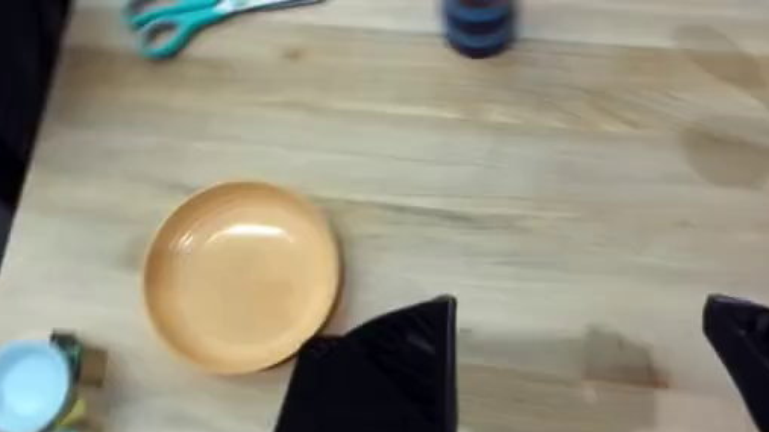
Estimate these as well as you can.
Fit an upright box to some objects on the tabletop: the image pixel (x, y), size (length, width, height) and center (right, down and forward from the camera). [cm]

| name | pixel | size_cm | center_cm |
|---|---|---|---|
| orange bowl | [240, 275] | [17.6, 17.2, 1.5] | [-12.9, 5.6, 52.7] |

